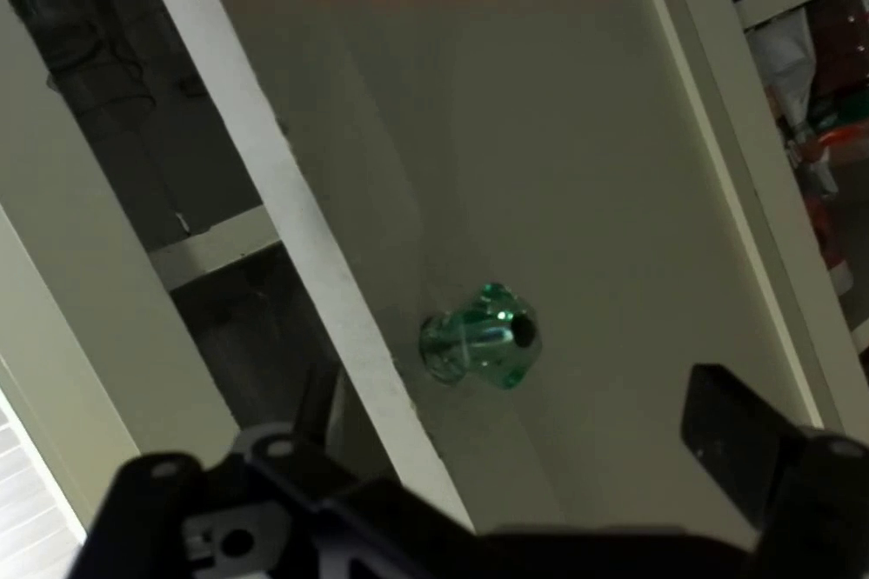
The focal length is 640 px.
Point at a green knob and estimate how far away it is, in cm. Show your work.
Pixel: (484, 337)
Edges: (430, 374), (535, 316)
Size in the image = sqrt((535 - 430)^2 + (374 - 316)^2) = 120 px
Actual size: about 3.4 cm
Distance from the camera = focal length * actual size / size in the image = 640 * 3.4 / 120 = 18.1 cm
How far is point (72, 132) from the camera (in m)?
0.291
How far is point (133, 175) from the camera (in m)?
0.576
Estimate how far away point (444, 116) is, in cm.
21.8
